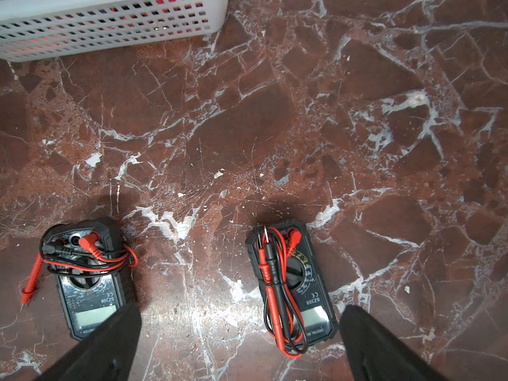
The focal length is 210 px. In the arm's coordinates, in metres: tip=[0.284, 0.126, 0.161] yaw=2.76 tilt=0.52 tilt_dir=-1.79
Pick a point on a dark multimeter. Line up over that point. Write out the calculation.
Dark multimeter: at (304, 277)
Going straight down, the gripper lands at: (250, 250)
Error right in the image: about 0.054 m
Error up in the image: about -0.024 m
Image right, in the arm's axes = (cos(yaw), sin(yaw)) = (cos(2.76), sin(2.76)) = (-0.928, 0.372)
Image up, in the arm's axes = (-sin(yaw), cos(yaw)) = (-0.372, -0.928)
Move = error right * image right + error up * image up = 0.054 * (-0.928, 0.372) + (-0.024) * (-0.372, -0.928) = (-0.041, 0.042) m
New position = tip + move = (0.284, 0.126) + (-0.041, 0.042) = (0.243, 0.168) m
Distance to move = sqrt((-0.041)^2 + 0.042^2) = 0.059 m
Lined up already (within 0.02 m)? 0.059 >= 0.02, so no
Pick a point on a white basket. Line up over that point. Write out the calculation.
White basket: at (18, 30)
Going straight down, the gripper lands at: (250, 250)
Error right in the image: about -0.217 m
Error up in the image: about 0.193 m
Image right, in the arm's axes = (cos(yaw), sin(yaw)) = (cos(2.76), sin(2.76)) = (-0.928, 0.372)
Image up, in the arm's axes = (-sin(yaw), cos(yaw)) = (-0.372, -0.928)
Move = error right * image right + error up * image up = -0.217 * (-0.928, 0.372) + 0.193 * (-0.372, -0.928) = (0.130, -0.260) m
New position = tip + move = (0.284, 0.126) + (0.130, -0.260) = (0.414, -0.134) m
Distance to move = sqrt(0.130^2 + (-0.260)^2) = 0.291 m
Lined up already (within 0.02 m)? 0.291 >= 0.02, so no
